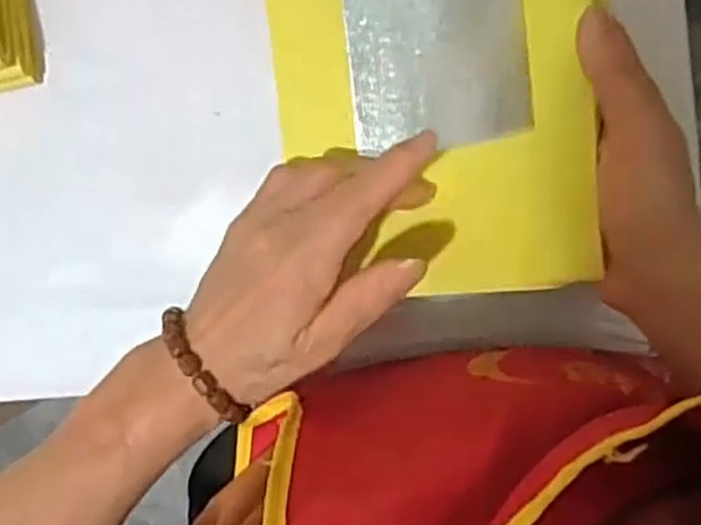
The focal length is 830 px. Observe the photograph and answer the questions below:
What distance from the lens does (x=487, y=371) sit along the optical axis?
0.321 metres

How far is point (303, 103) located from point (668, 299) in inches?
7.54

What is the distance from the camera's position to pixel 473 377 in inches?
12.67

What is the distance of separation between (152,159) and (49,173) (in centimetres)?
6.6

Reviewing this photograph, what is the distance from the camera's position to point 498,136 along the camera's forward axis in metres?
0.358

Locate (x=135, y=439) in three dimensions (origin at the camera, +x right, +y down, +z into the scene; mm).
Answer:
(-86, 70, 342)

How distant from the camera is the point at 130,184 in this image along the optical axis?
0.524 m

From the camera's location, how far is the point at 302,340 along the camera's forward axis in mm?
330

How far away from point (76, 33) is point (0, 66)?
68 mm

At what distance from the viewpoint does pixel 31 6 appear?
0.466 meters

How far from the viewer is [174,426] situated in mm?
346

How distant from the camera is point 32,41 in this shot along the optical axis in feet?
1.508

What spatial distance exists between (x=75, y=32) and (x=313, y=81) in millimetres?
182

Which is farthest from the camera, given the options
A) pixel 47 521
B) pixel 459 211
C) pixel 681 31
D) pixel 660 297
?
pixel 681 31

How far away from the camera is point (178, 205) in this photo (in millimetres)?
526

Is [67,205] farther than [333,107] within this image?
Yes

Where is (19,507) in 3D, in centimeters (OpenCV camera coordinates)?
(-12.8, 9.4, 33.5)

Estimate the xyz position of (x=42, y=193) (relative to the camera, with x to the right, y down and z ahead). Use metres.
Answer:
(-0.193, -0.044, 0.529)

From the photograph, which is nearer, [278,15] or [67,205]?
[278,15]

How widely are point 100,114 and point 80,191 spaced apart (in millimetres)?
51

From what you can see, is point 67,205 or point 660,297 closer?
point 660,297

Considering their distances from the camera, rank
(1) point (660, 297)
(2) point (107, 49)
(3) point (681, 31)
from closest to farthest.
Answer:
(1) point (660, 297) < (3) point (681, 31) < (2) point (107, 49)

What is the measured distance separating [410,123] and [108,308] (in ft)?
0.845
